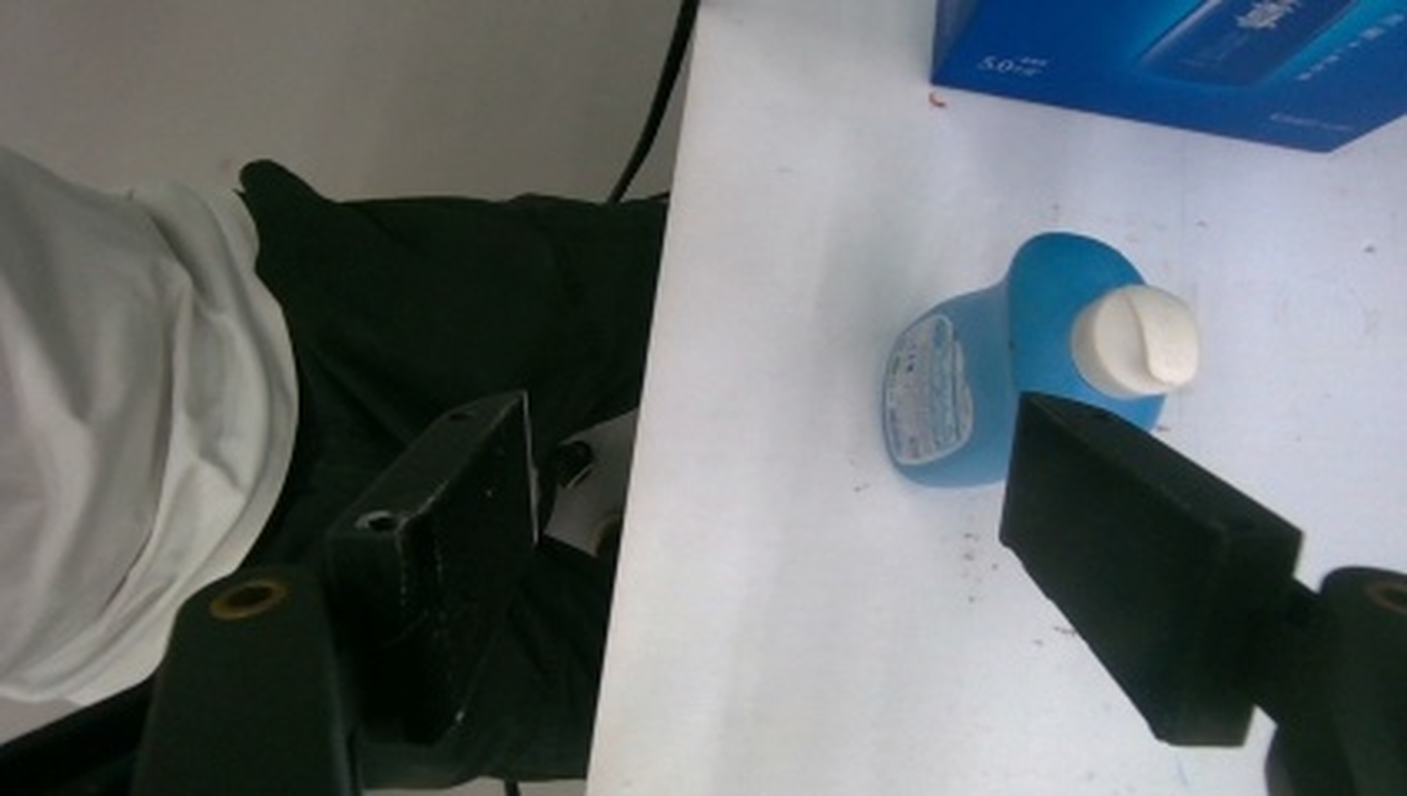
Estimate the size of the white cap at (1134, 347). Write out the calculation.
Actual size ≈ 3.2 cm
Endpoints: (1134, 286), (1134, 396)
Size in the image = 396 - 286 = 110 px
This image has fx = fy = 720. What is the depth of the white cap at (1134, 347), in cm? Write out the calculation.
Distance from the camera = focal length * actual size / size in the image = 720 * 3.2 / 110 = 20.9 cm
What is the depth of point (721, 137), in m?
0.412
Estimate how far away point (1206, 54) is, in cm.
36.4
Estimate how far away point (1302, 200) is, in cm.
42.5
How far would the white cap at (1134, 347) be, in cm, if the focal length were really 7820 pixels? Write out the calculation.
Distance from the camera = focal length * actual size / size in the image = 7820 * 3.2 / 110 = 227.5 cm
